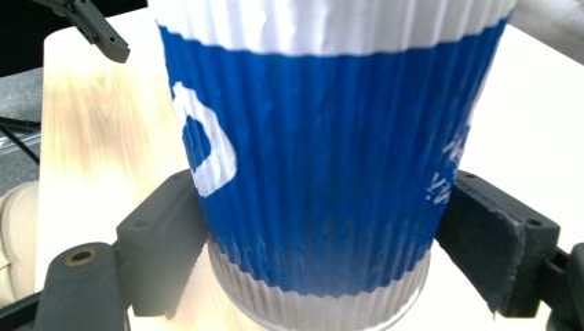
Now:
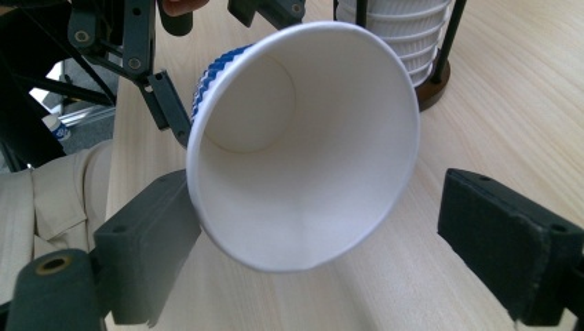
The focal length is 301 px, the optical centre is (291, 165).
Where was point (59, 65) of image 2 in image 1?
out of view
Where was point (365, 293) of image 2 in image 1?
hidden
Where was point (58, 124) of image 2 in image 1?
out of view
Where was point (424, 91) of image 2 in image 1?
hidden
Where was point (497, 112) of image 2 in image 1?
hidden
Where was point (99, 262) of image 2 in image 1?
on the gripper
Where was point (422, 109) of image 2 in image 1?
hidden
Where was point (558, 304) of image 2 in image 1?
on the gripper
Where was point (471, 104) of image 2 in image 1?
hidden
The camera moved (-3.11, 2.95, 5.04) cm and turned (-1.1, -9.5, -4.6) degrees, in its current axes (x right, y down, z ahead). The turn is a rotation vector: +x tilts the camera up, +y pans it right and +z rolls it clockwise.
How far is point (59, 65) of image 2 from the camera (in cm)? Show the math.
Match in image 1: out of view, so can't triangulate
Depth by eye ≈ 148.5 cm
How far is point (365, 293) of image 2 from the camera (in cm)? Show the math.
Match in image 1: hidden, so can't triangulate
Depth by eye ≈ 16.6 cm
